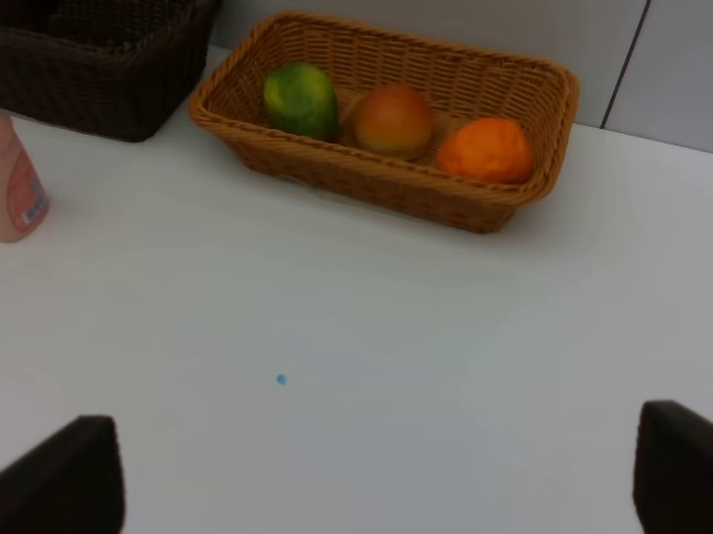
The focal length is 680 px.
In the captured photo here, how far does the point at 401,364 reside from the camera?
0.450 metres

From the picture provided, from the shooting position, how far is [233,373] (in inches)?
17.21

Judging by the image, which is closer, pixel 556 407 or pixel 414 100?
pixel 556 407

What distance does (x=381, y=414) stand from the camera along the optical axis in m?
0.424

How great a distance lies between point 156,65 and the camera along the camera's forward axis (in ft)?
1.764

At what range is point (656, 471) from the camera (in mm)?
111

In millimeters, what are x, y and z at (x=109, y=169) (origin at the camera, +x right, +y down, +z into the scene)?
(-205, -81, 559)

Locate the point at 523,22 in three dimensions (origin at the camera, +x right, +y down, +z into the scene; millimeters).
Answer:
(136, -207, 575)

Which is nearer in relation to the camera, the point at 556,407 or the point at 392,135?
the point at 556,407

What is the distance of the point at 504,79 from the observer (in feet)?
1.893

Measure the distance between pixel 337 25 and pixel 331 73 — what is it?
4.9cm

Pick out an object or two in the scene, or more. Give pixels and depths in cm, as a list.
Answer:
- counter (335, 335): 46.2 cm

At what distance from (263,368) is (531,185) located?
22.2 cm

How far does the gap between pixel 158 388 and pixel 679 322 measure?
0.360 m

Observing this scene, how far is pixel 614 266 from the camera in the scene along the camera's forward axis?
0.521m

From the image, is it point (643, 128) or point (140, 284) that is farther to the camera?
point (643, 128)

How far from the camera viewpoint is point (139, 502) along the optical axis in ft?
1.242

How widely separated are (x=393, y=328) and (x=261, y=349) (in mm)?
92
